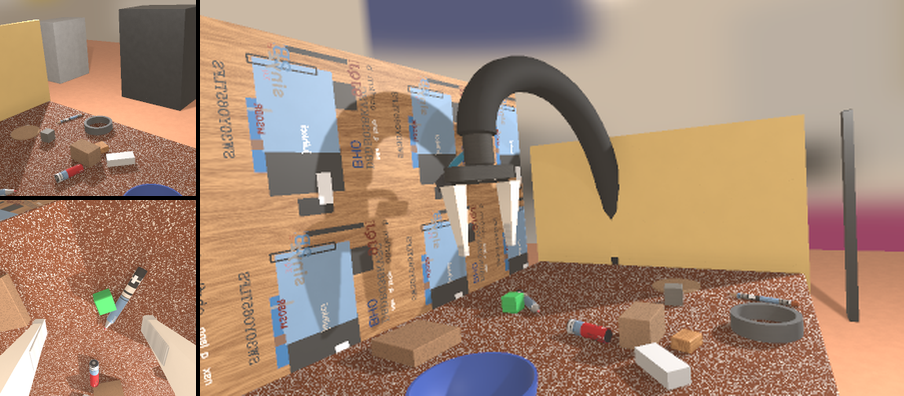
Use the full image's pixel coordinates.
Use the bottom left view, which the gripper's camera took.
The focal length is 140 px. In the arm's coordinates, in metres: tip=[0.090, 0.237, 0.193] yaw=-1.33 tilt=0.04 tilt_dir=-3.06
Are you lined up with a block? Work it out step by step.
Block: pixel (104, 301)
Spot straight below the gripper: (89, 284)
Offset right in the picture ~ 0.023 m
Offset up in the picture ~ -0.018 m
Picture right, in the arm's axes = (cos(yaw), sin(yaw)) = (cos(-1.33), sin(-1.33)) = (0.238, -0.971)
Picture up, in the arm's axes = (-sin(yaw), cos(yaw)) = (0.971, 0.238)
Move = offset right * picture right + offset up * picture up = 0.023 * (0.238, -0.971) + (-0.018) * (0.971, 0.238) = (-0.012, -0.027) m
Goal = tip + move = (0.090, 0.237) + (-0.012, -0.027) = (0.078, 0.210) m
Length of the move = sqrt((-0.012)**2 + (-0.027)**2) = 0.030 m
Lined up (within 0.02 m)? 0.030 >= 0.02, so no
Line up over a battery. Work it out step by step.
Battery: pixel (94, 373)
Spot straight below the gripper: (89, 284)
Offset right in the picture ~ 0.009 m
Offset up in the picture ~ -0.201 m
Picture right, in the arm's axes = (cos(yaw), sin(yaw)) = (cos(-1.33), sin(-1.33)) = (0.238, -0.971)
Picture up, in the arm's axes = (-sin(yaw), cos(yaw)) = (0.971, 0.238)
Move = offset right * picture right + offset up * picture up = 0.009 * (0.238, -0.971) + (-0.201) * (0.971, 0.238) = (-0.193, -0.057) m
Goal = tip + move = (0.090, 0.237) + (-0.193, -0.057) = (-0.103, 0.180) m
Length of the move = sqrt((-0.193)**2 + (-0.057)**2) = 0.201 m
Already lined up (within 0.02 m)? 0.201 >= 0.02, so no
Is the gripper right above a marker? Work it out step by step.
Marker: pixel (126, 295)
Spot straight below the gripper: (89, 284)
Offset right in the picture ~ 0.062 m
Offset up in the picture ~ -0.015 m
Picture right, in the arm's axes = (cos(yaw), sin(yaw)) = (cos(-1.33), sin(-1.33)) = (0.238, -0.971)
Picture up, in the arm's axes = (-sin(yaw), cos(yaw)) = (0.971, 0.238)
Move = offset right * picture right + offset up * picture up = 0.062 * (0.238, -0.971) + (-0.015) * (0.971, 0.238) = (0.000, -0.064) m
Goal = tip + move = (0.090, 0.237) + (0.000, -0.064) = (0.090, 0.173) m
Length of the move = sqrt(0.000**2 + (-0.064)**2) = 0.064 m
Lined up (within 0.02 m)? 0.064 >= 0.02, so no
